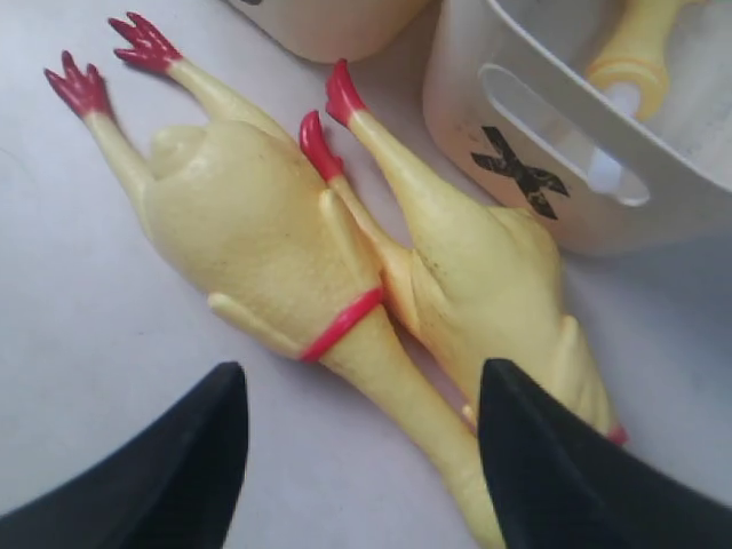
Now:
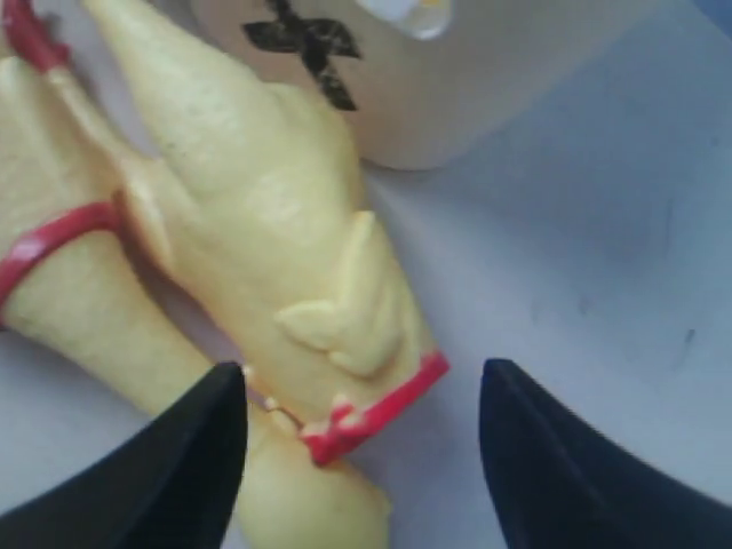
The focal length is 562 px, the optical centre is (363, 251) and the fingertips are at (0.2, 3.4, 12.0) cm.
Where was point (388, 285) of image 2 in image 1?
[587, 380]
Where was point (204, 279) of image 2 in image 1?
[444, 346]
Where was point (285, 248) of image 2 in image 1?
[513, 344]
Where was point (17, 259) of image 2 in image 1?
[339, 327]
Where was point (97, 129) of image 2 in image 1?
[364, 223]
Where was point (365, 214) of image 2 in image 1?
[570, 320]
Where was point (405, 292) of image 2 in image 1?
[599, 384]
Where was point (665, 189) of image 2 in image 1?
out of view
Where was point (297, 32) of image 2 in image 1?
[517, 169]
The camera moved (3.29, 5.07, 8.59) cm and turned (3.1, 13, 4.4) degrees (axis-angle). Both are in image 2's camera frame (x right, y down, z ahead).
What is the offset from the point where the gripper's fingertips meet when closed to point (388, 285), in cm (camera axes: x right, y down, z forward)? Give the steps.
In image 1: (587, 380)
Lens distortion: small
Corrected for the turn = (587, 380) rotated by (-3.1, -13, -4.4) degrees = (461, 391)
Disparity in y = 391 − 285 = 106 px
Pixels from centre = 391 − 251 = 140 px
Depth = (focal length × move down − pixels from centre × move ahead) ÷ disparity = (562 × 5.07 − 140 × 8.59) ÷ 106 = (2849.34 − 1202.6) ÷ 106 = 1646.74 ÷ 106 = 15.5 cm
Right of the camera = (x − centre x) × depth ÷ focal length = (388 − 363) × 15.5 ÷ 562 = 0.7 cm
Down from the camera = (y − centre y) × depth ÷ focal length = (285 − 251) × 15.5 ÷ 562 = 0.9 cm
From the fingertips = (right, down, depth) − fingertips = (0.7, 0.9, 15.5) − (0.2, 3.4, 12.0) = (0.5, -2.5, 3.5) cm
Between the fingers? no
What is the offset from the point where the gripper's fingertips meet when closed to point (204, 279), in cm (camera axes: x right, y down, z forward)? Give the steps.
In image 1: (444, 346)
Lens distortion: small
Corrected for the turn = (444, 346) rotated by (-3.1, -13, -4.4) degrees = (324, 375)
Disparity in x = 324 − 204 = 120 px
Pixels from centre = 324 − 363 = -39 px
Depth = (focal length × move right − pixels from centre × move ahead) ÷ disparity = (562 × 3.29 − (-39) × 8.59) ÷ 120 = (1848.98 − (-335.01)) ÷ 120 = 2183.99 ÷ 120 = 18.2 cm
Right of the camera = (x − centre x) × depth ÷ focal length = (204 − 363) × 18.2 ÷ 562 = -5.1 cm
Down from the camera = (y − centre y) × depth ÷ focal length = (279 − 251) × 18.2 ÷ 562 = 0.9 cm
From the fingertips = (right, down, depth) − fingertips = (-5.1, 0.9, 18.2) − (0.2, 3.4, 12.0) = (-5.3, -2.5, 6.2) cm
Between the fingers? no
